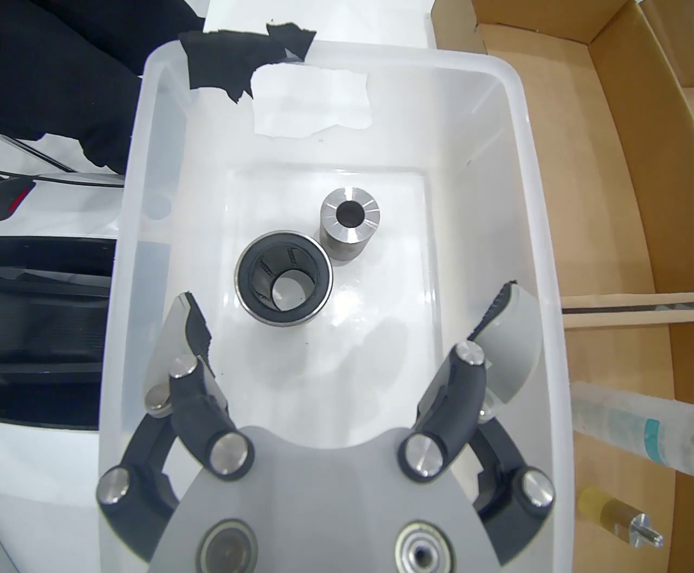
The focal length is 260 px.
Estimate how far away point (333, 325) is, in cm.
20.2
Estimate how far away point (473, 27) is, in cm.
18.4
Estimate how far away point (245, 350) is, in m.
0.194
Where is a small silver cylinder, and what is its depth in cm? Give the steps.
Pixel: (350, 220)
Edges: (320, 223), (378, 225)
Span in the image = √((378 - 320)² + (225 - 223)²) = 58 px
Physical span ≈ 3.6 cm
Distance = focal length × physical span / span in the image = 260 × 3.6 / 58 = 16.1 cm
